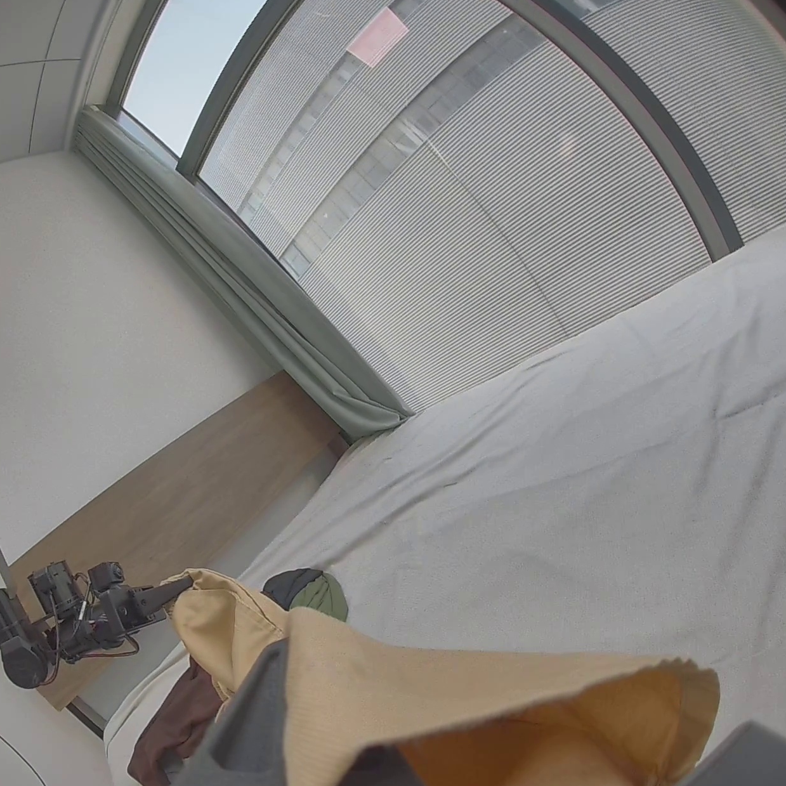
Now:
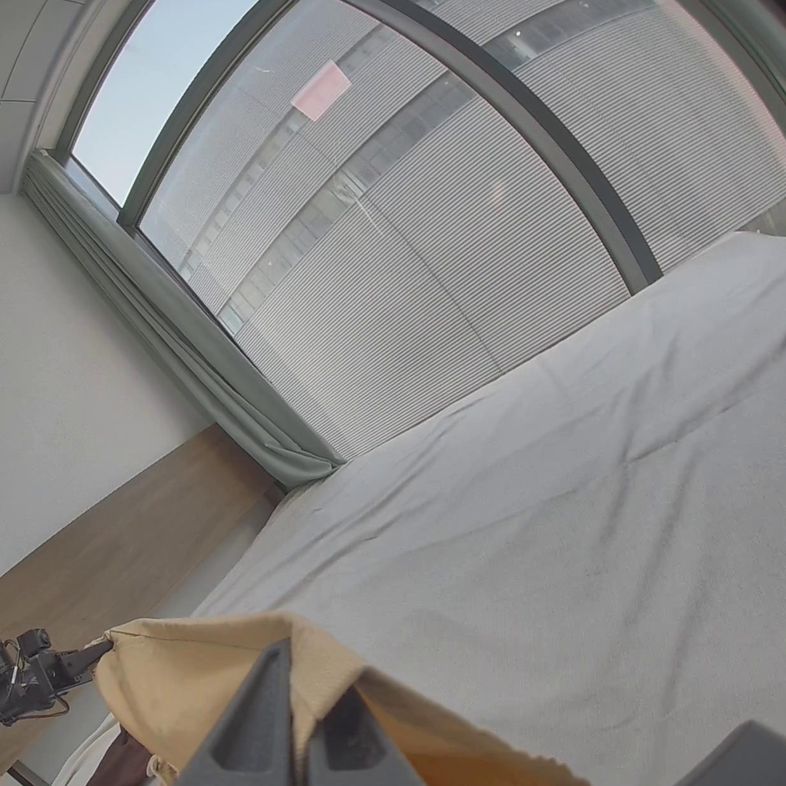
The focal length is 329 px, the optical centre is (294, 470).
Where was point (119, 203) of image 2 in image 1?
[177, 152]
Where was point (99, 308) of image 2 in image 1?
[161, 257]
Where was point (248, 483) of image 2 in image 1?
[314, 432]
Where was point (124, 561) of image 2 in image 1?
[192, 502]
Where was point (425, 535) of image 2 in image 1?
[512, 480]
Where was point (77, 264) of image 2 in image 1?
[136, 215]
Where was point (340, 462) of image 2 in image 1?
[408, 414]
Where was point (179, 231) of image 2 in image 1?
[239, 175]
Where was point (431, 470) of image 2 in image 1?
[512, 420]
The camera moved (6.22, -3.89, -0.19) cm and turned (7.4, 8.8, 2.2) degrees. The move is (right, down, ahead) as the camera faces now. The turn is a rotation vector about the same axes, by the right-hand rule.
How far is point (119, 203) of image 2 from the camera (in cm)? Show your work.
Match in image 1: (177, 152)
Lens distortion: too large to triangulate
Estimated depth ~ 132.8 cm
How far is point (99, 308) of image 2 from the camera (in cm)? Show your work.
Match in image 1: (161, 257)
Lens distortion: too large to triangulate
Estimated depth ~ 138.0 cm
